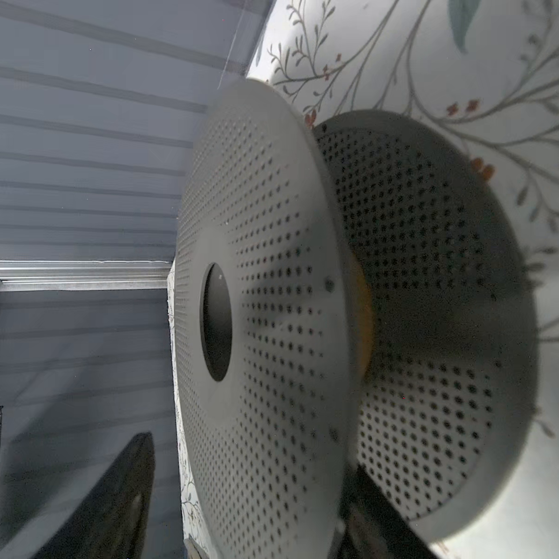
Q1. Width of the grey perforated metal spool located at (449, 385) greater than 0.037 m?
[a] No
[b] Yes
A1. [b]

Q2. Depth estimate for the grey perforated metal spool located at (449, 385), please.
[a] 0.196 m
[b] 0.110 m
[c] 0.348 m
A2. [b]

